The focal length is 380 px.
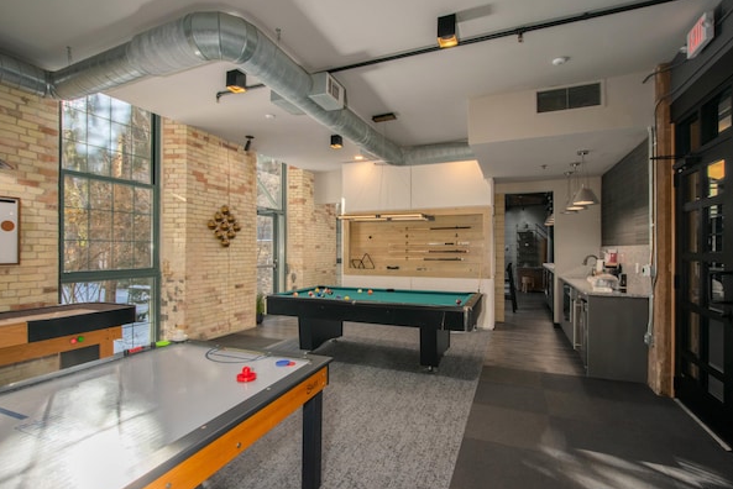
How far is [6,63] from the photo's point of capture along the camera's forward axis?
3.15 m

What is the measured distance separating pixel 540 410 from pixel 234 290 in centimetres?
461

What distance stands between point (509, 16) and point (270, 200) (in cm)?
589

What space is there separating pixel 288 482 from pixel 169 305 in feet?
12.3

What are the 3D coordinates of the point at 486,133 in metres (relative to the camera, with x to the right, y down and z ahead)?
(1.34, -1.24, 4.27)

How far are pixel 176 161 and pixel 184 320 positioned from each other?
2217 millimetres

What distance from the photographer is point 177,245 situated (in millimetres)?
5125

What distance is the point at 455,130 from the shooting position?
18.3 ft

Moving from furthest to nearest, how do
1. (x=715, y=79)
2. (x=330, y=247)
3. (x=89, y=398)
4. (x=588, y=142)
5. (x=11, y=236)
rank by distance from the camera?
(x=330, y=247) > (x=588, y=142) > (x=11, y=236) > (x=715, y=79) > (x=89, y=398)

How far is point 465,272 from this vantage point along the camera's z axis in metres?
6.77

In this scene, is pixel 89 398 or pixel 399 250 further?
pixel 399 250

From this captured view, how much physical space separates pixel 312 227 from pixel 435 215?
2.96 meters

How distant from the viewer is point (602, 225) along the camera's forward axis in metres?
6.58

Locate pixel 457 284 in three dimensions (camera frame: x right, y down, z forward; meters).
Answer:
(1.57, 0.69, 6.50)

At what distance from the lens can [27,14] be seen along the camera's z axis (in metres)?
2.76

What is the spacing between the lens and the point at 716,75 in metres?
2.79

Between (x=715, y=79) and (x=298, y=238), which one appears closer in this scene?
(x=715, y=79)

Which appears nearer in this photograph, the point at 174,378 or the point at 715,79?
the point at 174,378

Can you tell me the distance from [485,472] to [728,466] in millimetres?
1560

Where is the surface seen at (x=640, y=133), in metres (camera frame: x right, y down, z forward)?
(2.86, -1.15, 4.02)

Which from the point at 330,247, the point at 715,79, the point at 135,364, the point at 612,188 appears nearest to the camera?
the point at 135,364

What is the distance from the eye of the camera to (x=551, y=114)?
404 centimetres

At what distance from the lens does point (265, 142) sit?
240 inches
